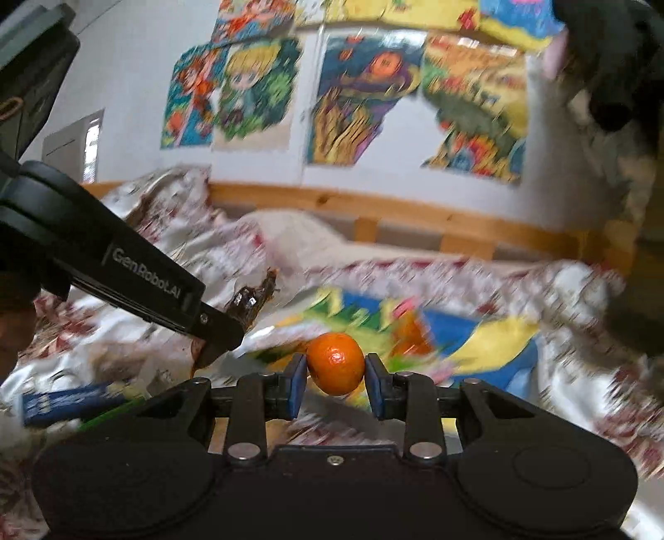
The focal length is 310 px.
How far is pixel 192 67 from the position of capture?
29.77 inches

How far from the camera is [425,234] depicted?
25.12 inches

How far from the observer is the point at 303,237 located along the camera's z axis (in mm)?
670

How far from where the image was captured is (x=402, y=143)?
662 millimetres

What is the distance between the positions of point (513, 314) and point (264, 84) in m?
0.821

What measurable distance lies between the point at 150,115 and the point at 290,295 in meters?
0.947

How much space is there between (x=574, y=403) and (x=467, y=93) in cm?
67.5

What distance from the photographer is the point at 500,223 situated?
1.916 feet

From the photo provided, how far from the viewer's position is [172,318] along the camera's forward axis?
0.104m

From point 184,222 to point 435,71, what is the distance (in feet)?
2.209

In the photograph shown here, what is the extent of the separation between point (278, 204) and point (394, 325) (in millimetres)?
497

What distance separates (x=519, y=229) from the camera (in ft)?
1.884

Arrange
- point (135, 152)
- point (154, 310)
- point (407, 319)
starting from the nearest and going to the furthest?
point (154, 310) → point (407, 319) → point (135, 152)

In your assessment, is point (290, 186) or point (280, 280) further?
point (290, 186)

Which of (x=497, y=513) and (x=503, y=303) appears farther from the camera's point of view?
(x=503, y=303)

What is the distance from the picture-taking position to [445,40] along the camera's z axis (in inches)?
21.77

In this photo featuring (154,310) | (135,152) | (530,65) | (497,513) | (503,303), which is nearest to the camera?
(497,513)

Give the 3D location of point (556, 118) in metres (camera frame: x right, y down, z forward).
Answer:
(0.525, -0.402, 0.520)

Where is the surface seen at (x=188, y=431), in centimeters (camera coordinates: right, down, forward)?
(-3.4, 3.4, 6.0)

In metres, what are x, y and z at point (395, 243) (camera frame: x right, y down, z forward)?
(0.127, -0.092, 0.661)

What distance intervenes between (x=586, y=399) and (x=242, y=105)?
969 mm

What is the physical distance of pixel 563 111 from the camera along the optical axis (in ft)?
1.664
